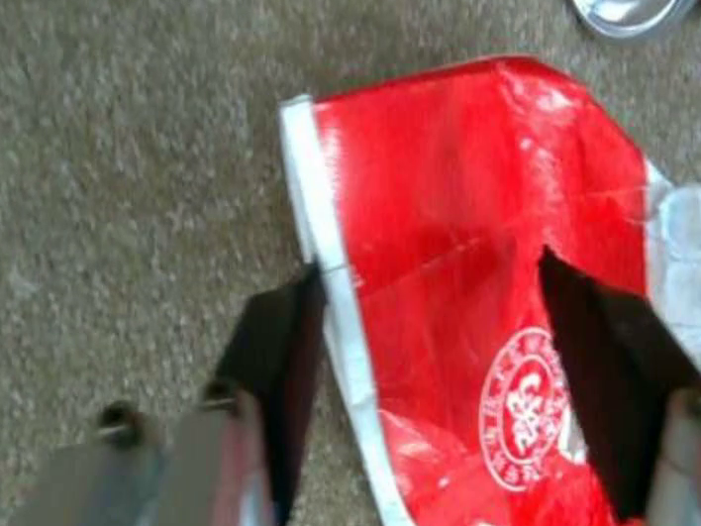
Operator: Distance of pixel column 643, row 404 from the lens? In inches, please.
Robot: Approximately 3.2 inches.
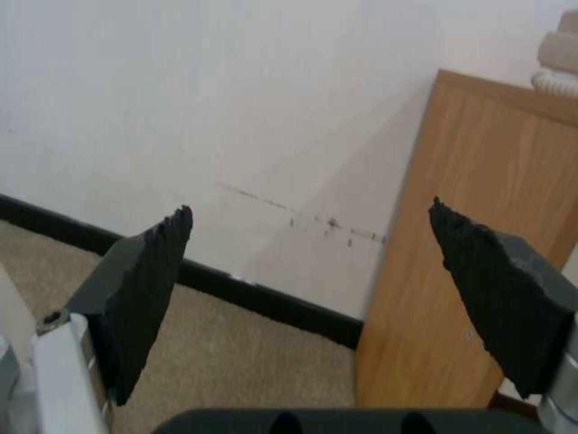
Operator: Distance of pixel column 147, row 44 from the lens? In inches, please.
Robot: Approximately 19.9 inches.
